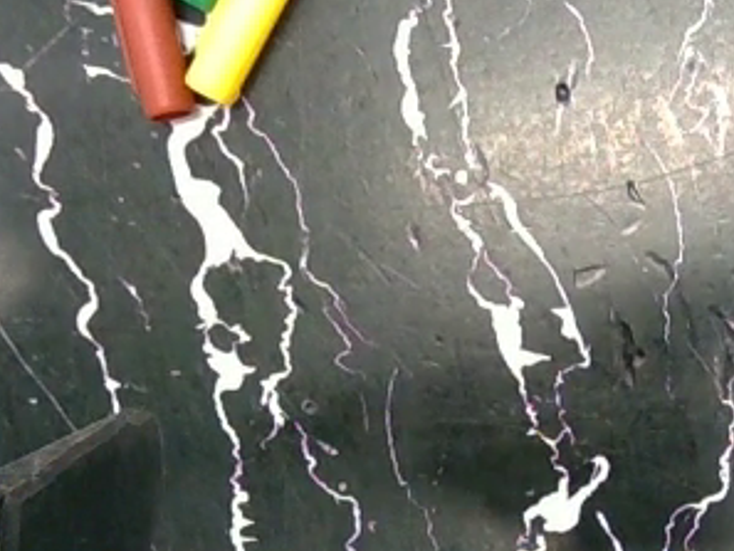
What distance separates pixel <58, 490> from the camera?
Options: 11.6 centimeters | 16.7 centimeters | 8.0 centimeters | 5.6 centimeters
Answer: 11.6 centimeters
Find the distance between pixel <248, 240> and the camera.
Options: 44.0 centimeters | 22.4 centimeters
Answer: 22.4 centimeters
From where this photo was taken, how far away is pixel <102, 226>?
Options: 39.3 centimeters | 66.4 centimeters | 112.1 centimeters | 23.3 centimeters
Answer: 23.3 centimeters
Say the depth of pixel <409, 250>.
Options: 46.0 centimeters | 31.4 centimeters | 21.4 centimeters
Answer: 21.4 centimeters
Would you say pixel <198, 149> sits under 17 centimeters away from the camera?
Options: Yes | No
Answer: No
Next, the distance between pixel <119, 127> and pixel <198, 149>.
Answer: 2.0 centimeters
